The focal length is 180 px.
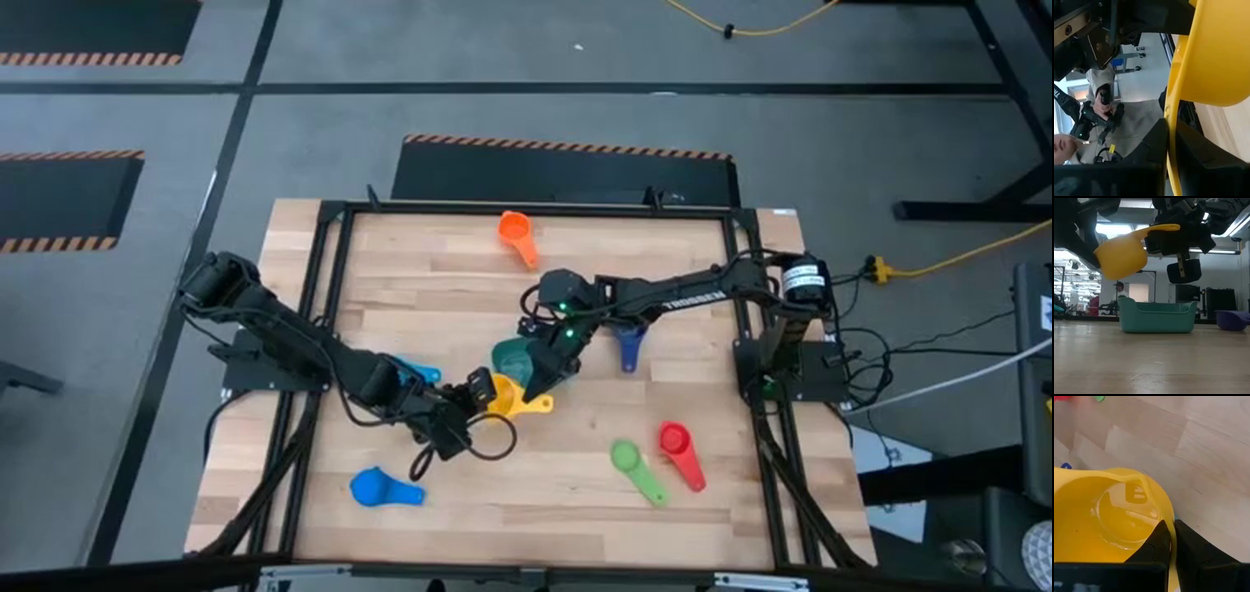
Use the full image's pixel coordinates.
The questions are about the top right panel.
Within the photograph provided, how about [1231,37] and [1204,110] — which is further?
[1204,110]

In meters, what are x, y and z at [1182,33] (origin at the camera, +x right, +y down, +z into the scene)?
(0.025, -0.053, 0.145)

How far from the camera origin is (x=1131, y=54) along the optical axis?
3.111 meters

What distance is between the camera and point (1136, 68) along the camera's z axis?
3381mm

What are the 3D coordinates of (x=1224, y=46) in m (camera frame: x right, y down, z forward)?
(0.034, -0.024, 0.081)

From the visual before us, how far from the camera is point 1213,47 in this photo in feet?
0.267

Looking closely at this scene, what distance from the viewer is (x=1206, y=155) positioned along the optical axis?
0.206 feet

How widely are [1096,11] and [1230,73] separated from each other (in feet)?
0.350

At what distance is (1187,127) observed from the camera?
91 millimetres

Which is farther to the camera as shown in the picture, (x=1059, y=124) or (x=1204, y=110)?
(x=1059, y=124)

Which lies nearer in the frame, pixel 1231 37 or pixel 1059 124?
pixel 1231 37

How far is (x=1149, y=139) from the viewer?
2.98 inches

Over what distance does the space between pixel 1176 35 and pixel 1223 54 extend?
35.0cm

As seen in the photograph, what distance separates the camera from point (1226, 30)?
0.260 feet

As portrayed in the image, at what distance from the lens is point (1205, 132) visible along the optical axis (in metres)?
0.366

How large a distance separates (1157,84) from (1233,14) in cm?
282.3

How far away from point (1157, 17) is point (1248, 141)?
0.221m
